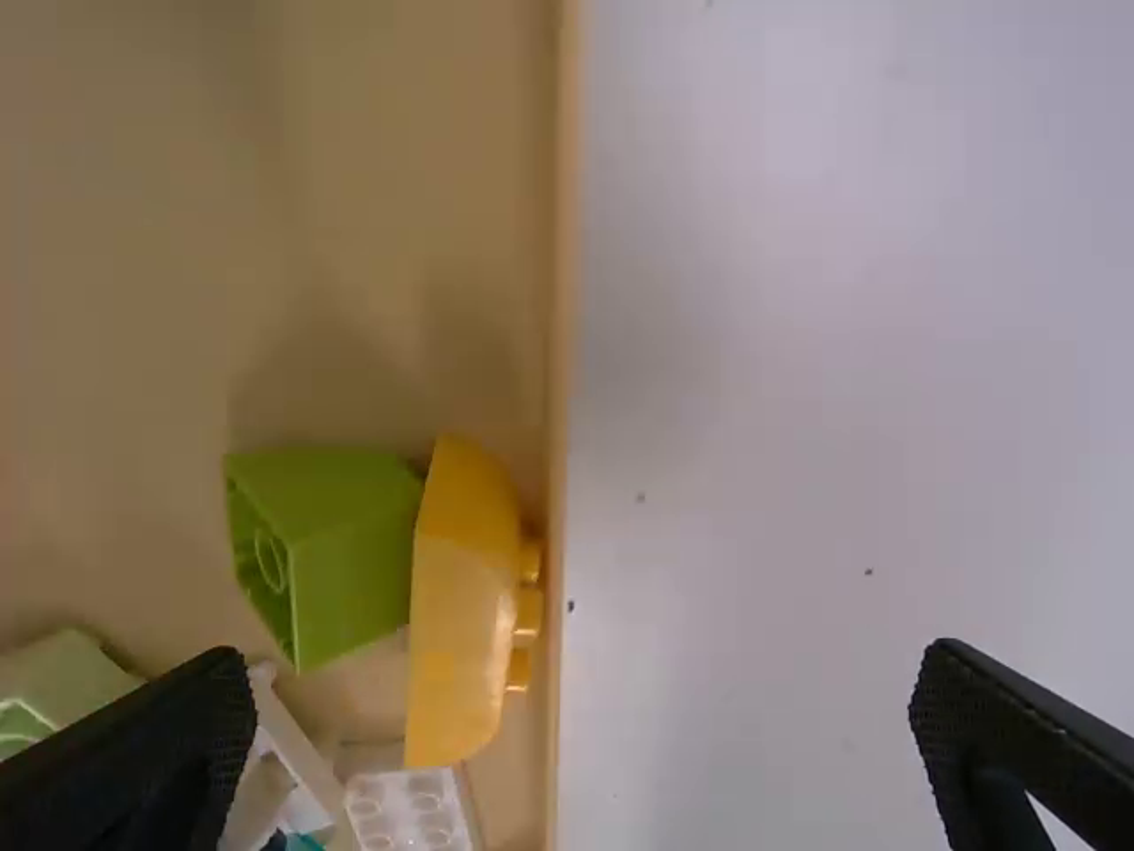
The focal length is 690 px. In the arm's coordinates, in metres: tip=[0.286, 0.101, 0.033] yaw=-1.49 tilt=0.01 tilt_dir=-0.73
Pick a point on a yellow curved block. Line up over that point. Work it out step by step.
Yellow curved block: pixel (463, 612)
Going straight down, the gripper lands at: (582, 466)
Gap right in the picture ~ -0.022 m
Gap up in the picture ~ -0.012 m
Picture right, in the arm's axes = (cos(yaw), sin(yaw)) = (cos(-1.49), sin(-1.49)) = (0.081, -0.997)
Picture up, in the arm's axes = (-sin(yaw), cos(yaw)) = (0.997, 0.081)
Move = gap right * picture right + gap up * picture up = -0.022 * (0.081, -0.997) + (-0.012) * (0.997, 0.081) = (-0.014, 0.021) m
Target = tip + move = (0.286, 0.101) + (-0.014, 0.021) = (0.272, 0.122) m
Length of the move = sqrt((-0.014)**2 + 0.021**2) = 0.025 m
Lined up before the move (within 0.02 m)? 0.025 >= 0.02, so no
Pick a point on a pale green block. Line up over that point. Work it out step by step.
Pale green block: pixel (62, 688)
Going straight down, the gripper lands at: (582, 466)
Gap right in the picture ~ -0.112 m
Gap up in the picture ~ -0.041 m
Picture right, in the arm's axes = (cos(yaw), sin(yaw)) = (cos(-1.49), sin(-1.49)) = (0.081, -0.997)
Picture up, in the arm's axes = (-sin(yaw), cos(yaw)) = (0.997, 0.081)
Move = gap right * picture right + gap up * picture up = -0.112 * (0.081, -0.997) + (-0.041) * (0.997, 0.081) = (-0.050, 0.108) m
Target = tip + move = (0.286, 0.101) + (-0.050, 0.108) = (0.236, 0.209) m
Length of the move = sqrt((-0.050)**2 + 0.108**2) = 0.119 m
Lined up before the move (within 0.02 m)? 0.119 >= 0.02, so no
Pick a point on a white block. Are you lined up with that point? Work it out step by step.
White block: pixel (404, 814)
Going straight down, the gripper lands at: (582, 466)
Gap right in the picture ~ -0.050 m
Gap up in the picture ~ -0.107 m
Picture right, in the arm's axes = (cos(yaw), sin(yaw)) = (cos(-1.49), sin(-1.49)) = (0.081, -0.997)
Picture up, in the arm's axes = (-sin(yaw), cos(yaw)) = (0.997, 0.081)
Move = gap right * picture right + gap up * picture up = -0.050 * (0.081, -0.997) + (-0.107) * (0.997, 0.081) = (-0.111, 0.041) m
Target = tip + move = (0.286, 0.101) + (-0.111, 0.041) = (0.175, 0.142) m
Length of the move = sqrt((-0.111)**2 + 0.041**2) = 0.118 m
Lined up (within 0.02 m)? 0.118 >= 0.02, so no
